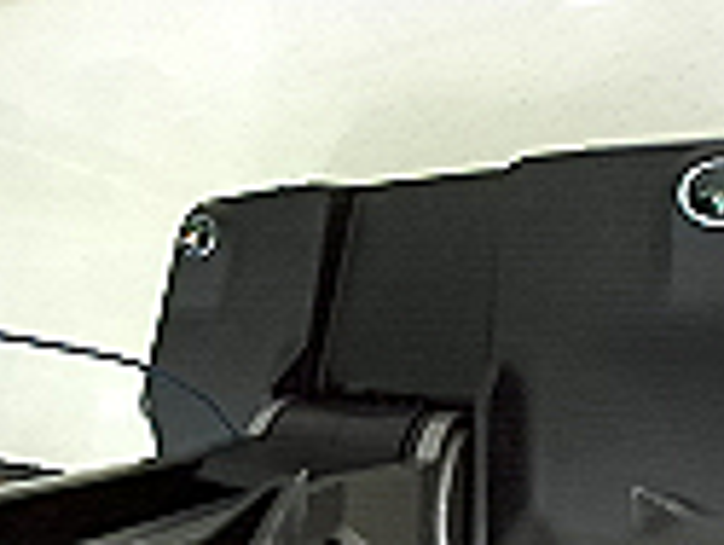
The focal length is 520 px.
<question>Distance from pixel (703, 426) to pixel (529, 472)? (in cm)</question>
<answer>13.1 cm</answer>
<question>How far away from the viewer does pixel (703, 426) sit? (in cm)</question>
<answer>36.5 cm</answer>
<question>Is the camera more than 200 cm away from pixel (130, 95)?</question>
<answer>no</answer>
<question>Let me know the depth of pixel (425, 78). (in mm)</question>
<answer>860 mm</answer>
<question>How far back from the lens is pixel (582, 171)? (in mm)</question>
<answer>441 mm</answer>
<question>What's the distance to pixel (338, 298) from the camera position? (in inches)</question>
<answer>22.4 in</answer>
